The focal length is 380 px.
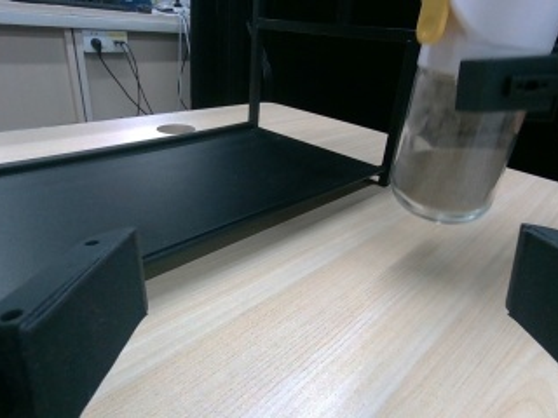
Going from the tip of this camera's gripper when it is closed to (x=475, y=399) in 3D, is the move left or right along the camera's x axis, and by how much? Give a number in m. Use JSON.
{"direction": "right", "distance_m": 0.067}

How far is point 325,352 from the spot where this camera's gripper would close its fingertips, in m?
0.083

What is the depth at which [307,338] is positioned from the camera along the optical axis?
180mm

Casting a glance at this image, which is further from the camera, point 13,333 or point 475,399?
point 475,399

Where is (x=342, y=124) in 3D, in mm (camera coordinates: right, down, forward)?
(98, -130, 580)

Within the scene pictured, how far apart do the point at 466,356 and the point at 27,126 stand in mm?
1571

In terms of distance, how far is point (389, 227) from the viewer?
0.287 m

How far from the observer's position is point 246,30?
1.313 meters

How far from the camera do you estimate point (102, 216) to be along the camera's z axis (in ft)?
0.842

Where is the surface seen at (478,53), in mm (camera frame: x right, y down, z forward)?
(89, -69, 164)

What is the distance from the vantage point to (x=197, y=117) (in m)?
0.554

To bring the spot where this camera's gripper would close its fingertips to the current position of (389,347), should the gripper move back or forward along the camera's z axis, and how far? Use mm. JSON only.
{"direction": "forward", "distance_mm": 64}

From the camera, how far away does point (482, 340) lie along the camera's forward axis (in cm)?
18.4

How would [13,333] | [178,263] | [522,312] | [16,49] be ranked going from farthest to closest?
1. [16,49]
2. [178,263]
3. [522,312]
4. [13,333]

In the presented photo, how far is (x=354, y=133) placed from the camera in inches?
21.05

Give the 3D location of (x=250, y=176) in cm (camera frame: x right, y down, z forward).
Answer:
(-2.5, -2.8, 33.2)

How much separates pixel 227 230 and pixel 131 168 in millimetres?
143

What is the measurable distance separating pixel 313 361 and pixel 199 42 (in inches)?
57.14

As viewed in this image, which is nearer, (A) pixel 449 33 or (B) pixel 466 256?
(A) pixel 449 33

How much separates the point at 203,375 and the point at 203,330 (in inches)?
1.02

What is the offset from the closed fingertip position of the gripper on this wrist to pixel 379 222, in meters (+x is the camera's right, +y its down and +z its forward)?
(0.064, 0.003, 0.181)

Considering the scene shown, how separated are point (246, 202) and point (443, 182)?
0.475 ft

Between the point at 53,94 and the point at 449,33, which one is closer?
the point at 449,33

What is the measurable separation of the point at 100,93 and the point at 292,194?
1.444 meters

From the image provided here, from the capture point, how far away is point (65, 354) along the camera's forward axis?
0.210 feet

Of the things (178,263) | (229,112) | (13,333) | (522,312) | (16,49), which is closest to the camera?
(13,333)

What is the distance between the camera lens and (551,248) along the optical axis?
7.5cm
